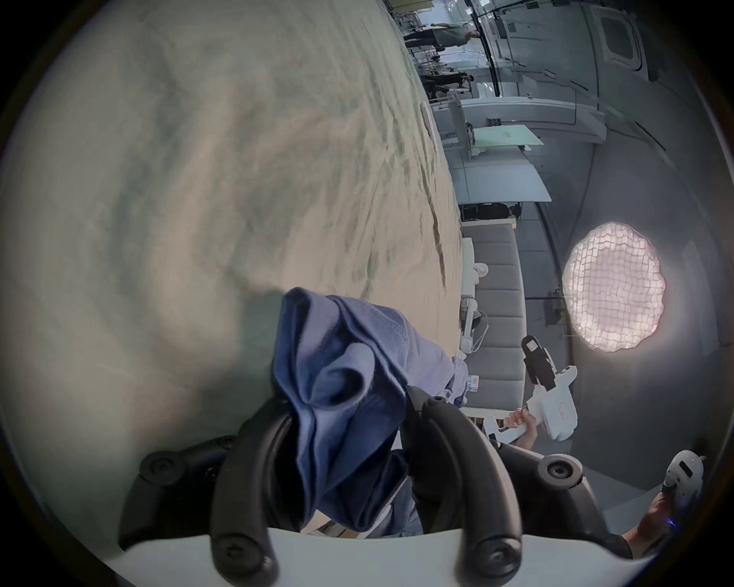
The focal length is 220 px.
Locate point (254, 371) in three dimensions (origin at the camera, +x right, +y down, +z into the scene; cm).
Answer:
(-4.7, 3.2, 7.9)

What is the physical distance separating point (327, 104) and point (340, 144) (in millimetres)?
33

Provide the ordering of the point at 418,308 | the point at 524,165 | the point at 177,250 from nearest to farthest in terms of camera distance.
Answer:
1. the point at 177,250
2. the point at 418,308
3. the point at 524,165

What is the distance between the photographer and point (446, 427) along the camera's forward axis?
0.215 feet

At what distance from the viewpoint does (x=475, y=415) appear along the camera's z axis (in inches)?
32.59

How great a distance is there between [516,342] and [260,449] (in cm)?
115.6

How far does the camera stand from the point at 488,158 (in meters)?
3.044

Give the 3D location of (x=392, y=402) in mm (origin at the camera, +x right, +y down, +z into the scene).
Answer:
(13, 54, 99)

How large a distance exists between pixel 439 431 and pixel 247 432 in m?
0.068

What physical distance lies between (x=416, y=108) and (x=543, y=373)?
25.85 inches

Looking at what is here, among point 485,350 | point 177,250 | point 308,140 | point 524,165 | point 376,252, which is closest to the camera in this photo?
point 177,250

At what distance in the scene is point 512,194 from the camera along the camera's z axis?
7.942 ft

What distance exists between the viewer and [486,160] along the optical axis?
9.958 ft

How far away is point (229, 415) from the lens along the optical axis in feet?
0.218

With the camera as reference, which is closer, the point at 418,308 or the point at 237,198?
the point at 237,198

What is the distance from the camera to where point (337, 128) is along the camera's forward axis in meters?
0.126

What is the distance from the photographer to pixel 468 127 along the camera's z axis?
95.75 inches

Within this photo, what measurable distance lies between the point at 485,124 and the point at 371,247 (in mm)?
6419

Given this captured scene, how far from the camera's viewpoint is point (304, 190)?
10.6cm

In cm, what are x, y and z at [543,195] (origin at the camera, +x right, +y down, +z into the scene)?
(246.0, -139.1, 216.7)

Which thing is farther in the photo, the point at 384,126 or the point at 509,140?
the point at 509,140

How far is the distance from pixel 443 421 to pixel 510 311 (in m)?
1.151
